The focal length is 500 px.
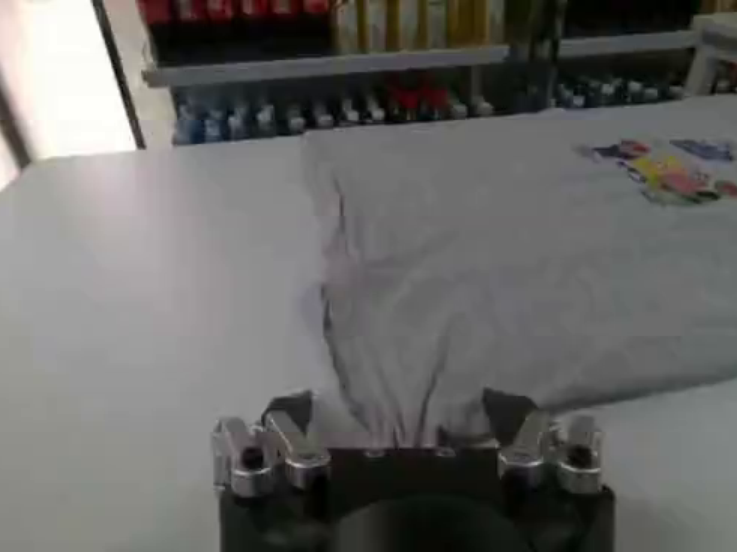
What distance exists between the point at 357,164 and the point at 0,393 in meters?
0.324

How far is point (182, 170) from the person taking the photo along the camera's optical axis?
475mm

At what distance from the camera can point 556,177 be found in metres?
0.423

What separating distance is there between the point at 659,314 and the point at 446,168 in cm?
23.0

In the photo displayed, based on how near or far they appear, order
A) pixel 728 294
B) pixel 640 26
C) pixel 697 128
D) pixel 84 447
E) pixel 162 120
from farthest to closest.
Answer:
1. pixel 162 120
2. pixel 640 26
3. pixel 697 128
4. pixel 728 294
5. pixel 84 447

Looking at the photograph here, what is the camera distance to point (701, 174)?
41.8cm

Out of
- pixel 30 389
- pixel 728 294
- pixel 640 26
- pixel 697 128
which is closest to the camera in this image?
pixel 30 389

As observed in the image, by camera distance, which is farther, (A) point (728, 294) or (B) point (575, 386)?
(A) point (728, 294)

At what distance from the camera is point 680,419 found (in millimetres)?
216

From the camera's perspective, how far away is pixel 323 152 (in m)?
0.493

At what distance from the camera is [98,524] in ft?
0.606

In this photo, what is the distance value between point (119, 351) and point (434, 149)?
342 mm

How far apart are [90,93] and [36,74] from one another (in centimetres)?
16.9

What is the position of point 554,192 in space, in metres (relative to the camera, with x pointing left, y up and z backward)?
(-0.151, 0.068, -0.402)

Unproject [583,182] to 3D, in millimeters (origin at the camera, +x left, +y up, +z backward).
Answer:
(-181, 79, -415)

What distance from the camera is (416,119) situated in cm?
129.7

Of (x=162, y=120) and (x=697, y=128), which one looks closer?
(x=697, y=128)

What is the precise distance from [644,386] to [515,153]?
29.4 cm

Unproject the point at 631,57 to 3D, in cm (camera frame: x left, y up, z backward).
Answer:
(-78.8, 65.5, -147.8)

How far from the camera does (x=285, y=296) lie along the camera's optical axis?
302 mm

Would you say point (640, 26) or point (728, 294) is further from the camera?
point (640, 26)

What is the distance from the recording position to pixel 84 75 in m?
1.706

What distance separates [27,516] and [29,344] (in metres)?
0.115
